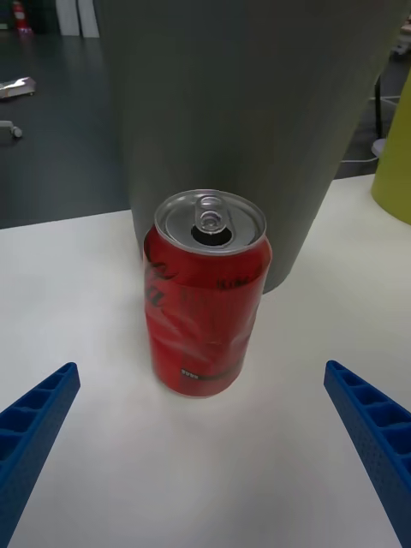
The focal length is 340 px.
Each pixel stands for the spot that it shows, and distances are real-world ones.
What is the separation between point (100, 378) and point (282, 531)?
0.141 meters

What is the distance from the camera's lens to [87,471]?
0.189 meters

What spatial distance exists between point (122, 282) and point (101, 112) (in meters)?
2.552

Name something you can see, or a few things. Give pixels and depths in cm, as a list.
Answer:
- gray bin (241, 104): 17.4 cm
- red can (206, 295): 15.4 cm

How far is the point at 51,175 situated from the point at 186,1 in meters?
1.834

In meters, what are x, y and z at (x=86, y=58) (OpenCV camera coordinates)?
(-1.236, -2.289, 3.512)

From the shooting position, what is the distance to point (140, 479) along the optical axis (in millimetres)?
188

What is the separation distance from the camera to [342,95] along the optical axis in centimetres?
18.3

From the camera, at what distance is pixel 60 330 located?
0.842ft

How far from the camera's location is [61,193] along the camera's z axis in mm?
1634

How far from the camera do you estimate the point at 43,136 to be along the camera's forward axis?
208.2 centimetres

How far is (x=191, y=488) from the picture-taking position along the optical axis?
0.614 feet

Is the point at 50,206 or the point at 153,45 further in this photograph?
the point at 50,206

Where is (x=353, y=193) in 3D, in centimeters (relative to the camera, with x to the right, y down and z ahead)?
(20.3, -11.2, 45.7)

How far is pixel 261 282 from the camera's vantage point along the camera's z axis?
6.59 inches

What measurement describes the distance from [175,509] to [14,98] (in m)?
3.119

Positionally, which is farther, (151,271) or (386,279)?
(386,279)
